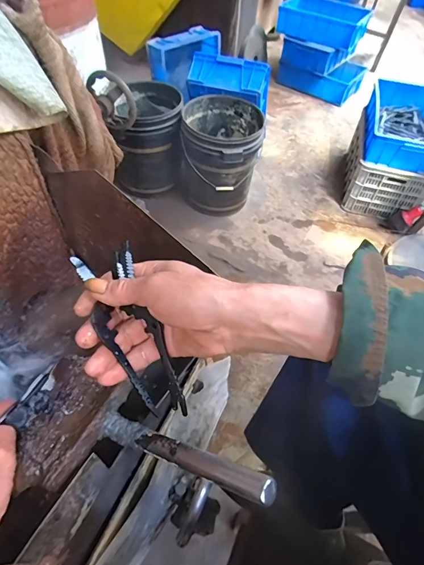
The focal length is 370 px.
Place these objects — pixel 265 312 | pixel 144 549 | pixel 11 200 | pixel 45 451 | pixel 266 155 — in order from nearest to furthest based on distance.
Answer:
pixel 265 312, pixel 45 451, pixel 11 200, pixel 144 549, pixel 266 155

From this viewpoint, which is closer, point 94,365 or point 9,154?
point 94,365

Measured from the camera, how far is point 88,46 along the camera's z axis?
165.0cm

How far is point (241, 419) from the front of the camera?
1275mm

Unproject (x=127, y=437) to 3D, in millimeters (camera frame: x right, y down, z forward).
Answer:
(-84, 154, 363)

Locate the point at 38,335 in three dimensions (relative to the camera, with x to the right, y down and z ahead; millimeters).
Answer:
(-289, 88, 608)

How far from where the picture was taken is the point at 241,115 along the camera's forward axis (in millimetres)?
1789

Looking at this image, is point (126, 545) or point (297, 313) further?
point (126, 545)

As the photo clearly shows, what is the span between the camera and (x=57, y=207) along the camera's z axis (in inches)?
21.39

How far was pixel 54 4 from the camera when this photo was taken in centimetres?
140.6

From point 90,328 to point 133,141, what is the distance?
158.0 centimetres

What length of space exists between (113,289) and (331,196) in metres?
1.99

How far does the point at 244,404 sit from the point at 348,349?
108.1 centimetres

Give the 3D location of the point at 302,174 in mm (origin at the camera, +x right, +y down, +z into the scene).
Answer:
(542, -652, 2201)

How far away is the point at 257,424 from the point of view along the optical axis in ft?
1.94

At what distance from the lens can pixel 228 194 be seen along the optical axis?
1.78 metres

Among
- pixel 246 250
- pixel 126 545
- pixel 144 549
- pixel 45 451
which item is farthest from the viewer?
pixel 246 250

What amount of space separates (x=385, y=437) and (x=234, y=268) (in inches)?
52.09

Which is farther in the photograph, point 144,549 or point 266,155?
point 266,155

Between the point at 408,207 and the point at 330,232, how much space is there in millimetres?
417

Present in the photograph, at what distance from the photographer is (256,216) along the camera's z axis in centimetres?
193.3

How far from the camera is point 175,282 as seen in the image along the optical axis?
28.6 cm

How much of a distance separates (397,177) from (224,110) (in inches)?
35.06
